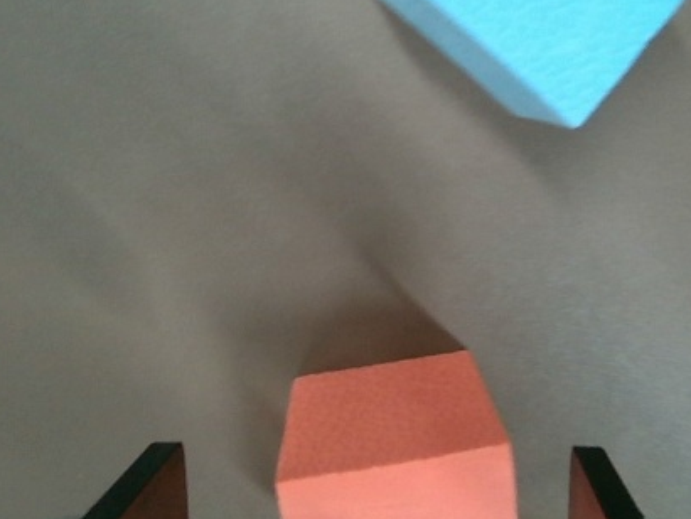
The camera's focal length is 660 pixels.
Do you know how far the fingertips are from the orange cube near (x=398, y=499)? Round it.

It's 0.01 m.

